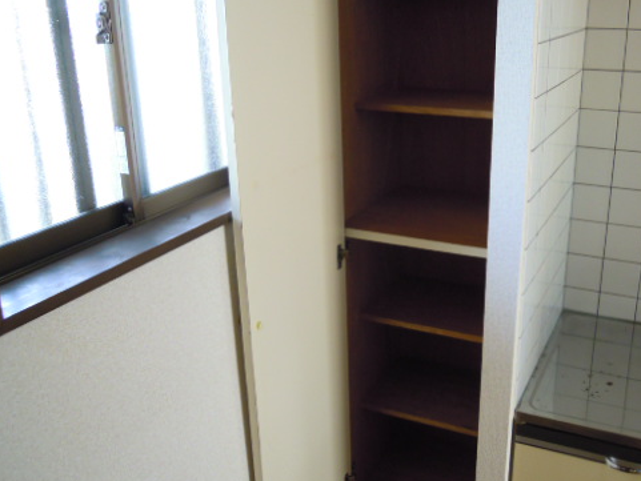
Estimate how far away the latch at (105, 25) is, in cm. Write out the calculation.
Opposite edges: (104, 1), (104, 45)
Actual size ≈ 6.8 cm
Size in the image = 45 - 1 = 44 px
Focal length ≈ 690 px
Depth = focal length * actual size / size in the image = 690 * 6.8 / 44 = 106.6 cm
